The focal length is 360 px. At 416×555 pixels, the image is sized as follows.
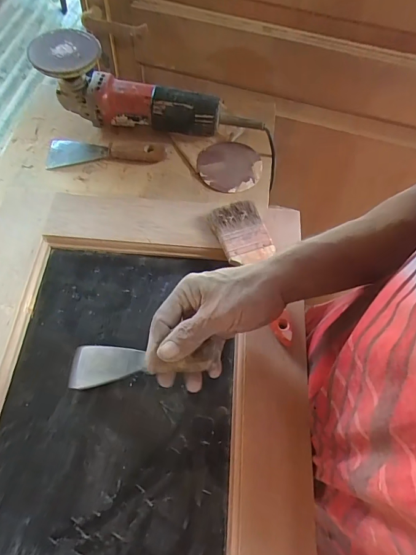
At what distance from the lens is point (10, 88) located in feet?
5.503

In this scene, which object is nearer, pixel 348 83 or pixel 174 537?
pixel 174 537

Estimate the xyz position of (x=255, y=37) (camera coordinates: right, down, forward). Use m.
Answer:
(0.090, -0.453, 0.688)

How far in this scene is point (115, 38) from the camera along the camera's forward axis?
0.728 metres

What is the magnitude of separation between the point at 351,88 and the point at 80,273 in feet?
2.037

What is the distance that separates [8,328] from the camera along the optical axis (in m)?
0.410

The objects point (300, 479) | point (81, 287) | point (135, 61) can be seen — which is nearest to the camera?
point (300, 479)

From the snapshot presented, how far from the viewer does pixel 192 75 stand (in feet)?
2.572

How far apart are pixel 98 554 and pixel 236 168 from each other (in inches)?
19.48

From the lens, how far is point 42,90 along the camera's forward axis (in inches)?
25.06

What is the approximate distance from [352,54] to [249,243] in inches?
18.44

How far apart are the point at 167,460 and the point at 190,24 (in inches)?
29.25

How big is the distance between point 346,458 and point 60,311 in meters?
0.337

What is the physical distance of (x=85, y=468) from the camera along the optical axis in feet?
1.177

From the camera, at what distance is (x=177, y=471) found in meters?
0.360

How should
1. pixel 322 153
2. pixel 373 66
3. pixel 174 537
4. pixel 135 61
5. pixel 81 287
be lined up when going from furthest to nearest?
pixel 322 153 → pixel 135 61 → pixel 373 66 → pixel 81 287 → pixel 174 537

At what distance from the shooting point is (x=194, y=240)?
18.22 inches

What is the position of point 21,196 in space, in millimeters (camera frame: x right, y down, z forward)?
(-253, -110, 496)

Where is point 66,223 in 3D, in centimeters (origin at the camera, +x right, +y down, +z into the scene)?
(-18.4, -7.0, 47.4)

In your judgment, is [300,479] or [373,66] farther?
[373,66]

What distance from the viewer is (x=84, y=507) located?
0.345m

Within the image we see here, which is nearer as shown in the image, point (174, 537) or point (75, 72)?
point (174, 537)

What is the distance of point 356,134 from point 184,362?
2.237 feet
